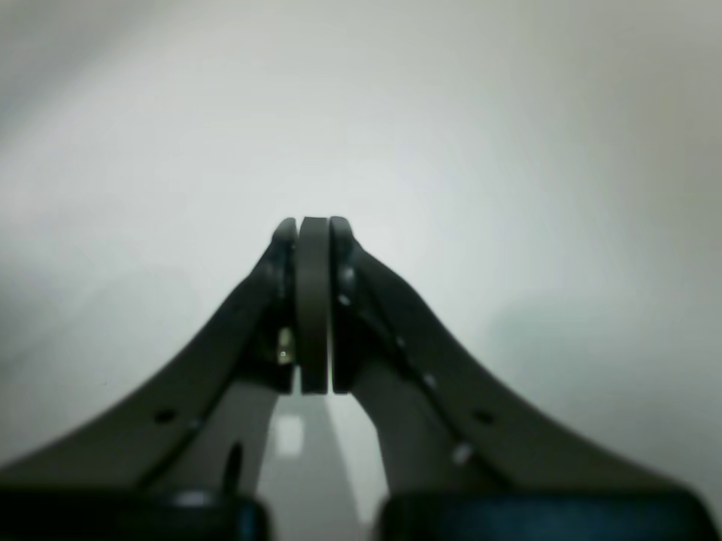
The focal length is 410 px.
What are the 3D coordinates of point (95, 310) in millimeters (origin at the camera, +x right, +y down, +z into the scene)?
(-116, 18, 175)

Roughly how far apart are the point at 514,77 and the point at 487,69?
0.014 meters

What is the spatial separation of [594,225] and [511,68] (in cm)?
9.2

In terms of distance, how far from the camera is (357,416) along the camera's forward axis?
0.181m

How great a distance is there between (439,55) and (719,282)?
18.1 cm

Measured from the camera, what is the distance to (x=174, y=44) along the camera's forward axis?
199mm

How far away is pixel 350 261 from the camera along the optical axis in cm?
9.4

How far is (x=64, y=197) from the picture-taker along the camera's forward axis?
181mm

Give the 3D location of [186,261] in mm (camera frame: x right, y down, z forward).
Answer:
(-79, -4, 183)

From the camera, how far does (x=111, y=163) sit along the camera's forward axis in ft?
0.610

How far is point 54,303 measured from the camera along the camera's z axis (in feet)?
0.571

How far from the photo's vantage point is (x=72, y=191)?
7.16 inches

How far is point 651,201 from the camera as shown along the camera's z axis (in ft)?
0.700

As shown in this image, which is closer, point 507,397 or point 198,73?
point 507,397

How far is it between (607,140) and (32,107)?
0.282 metres

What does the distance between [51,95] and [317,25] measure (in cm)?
13.2

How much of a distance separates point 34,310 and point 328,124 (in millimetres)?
156

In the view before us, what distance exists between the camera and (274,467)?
174 mm

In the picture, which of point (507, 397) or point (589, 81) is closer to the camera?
point (507, 397)

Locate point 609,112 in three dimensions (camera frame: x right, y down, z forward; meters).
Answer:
(0.130, -0.083, 0.220)
